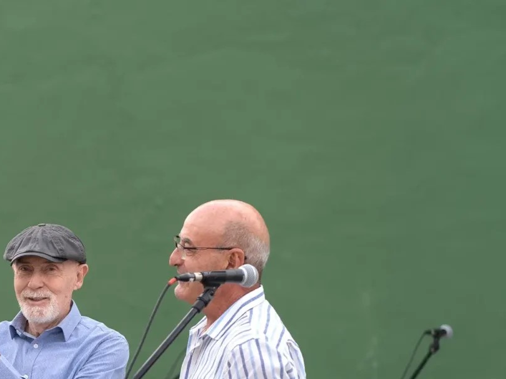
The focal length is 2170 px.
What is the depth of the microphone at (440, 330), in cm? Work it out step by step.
Edge pixels: (423, 333), (453, 330)
Physical span across the view ≈ 13.5 cm
Span in the image = √((453 - 423)² + (333 - 330)²) = 30 px
Depth = focal length · physical span / span in the image = 2170 · 13.5 / 30 = 976.5 cm
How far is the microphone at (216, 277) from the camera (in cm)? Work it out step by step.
Edge pixels: (173, 277), (259, 277)
Physical span across the view ≈ 19.4 cm
Span in the image = 259 - 173 = 86 px
Depth = focal length · physical span / span in the image = 2170 · 19.4 / 86 = 489.5 cm
